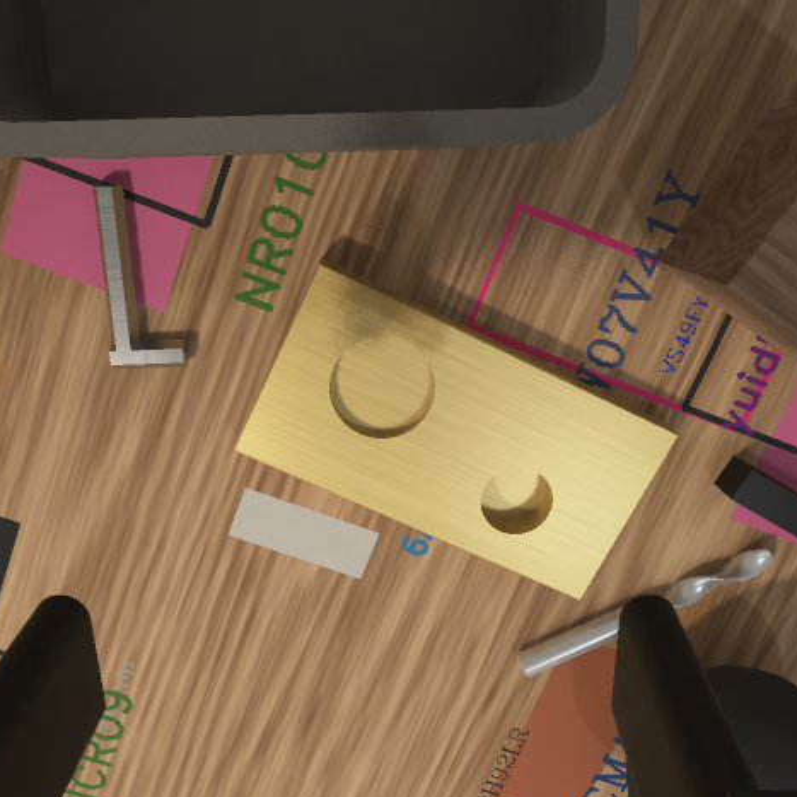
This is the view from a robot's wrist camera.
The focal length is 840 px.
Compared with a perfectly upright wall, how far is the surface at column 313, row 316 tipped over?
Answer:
~90°
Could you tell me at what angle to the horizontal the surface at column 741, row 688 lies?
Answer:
~90°
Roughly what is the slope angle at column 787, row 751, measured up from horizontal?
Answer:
~52°
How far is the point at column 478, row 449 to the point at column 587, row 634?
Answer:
~2.5 inches
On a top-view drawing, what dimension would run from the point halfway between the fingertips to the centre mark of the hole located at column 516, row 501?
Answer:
~1.6 inches
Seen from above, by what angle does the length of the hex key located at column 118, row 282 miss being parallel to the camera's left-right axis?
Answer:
~88°
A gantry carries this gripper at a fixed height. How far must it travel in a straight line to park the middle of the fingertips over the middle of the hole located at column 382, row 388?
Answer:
~0.8 inches
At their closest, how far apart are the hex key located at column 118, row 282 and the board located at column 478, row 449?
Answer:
~0.7 inches
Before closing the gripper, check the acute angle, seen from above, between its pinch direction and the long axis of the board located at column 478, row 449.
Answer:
~27°
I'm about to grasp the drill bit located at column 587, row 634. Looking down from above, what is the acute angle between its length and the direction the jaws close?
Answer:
~25°
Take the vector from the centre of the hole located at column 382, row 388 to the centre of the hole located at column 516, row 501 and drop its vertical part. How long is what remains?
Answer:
~1.7 inches
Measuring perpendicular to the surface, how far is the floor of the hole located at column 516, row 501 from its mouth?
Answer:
~0.3 inches
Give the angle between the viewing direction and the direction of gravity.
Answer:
~16°
